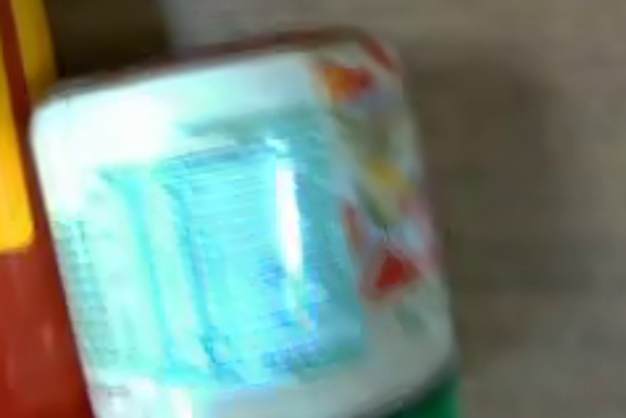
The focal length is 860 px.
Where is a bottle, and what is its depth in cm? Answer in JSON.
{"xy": [240, 216], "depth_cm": 12.4}
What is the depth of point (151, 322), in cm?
12.8
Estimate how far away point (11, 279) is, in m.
0.150
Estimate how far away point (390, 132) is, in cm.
13.4
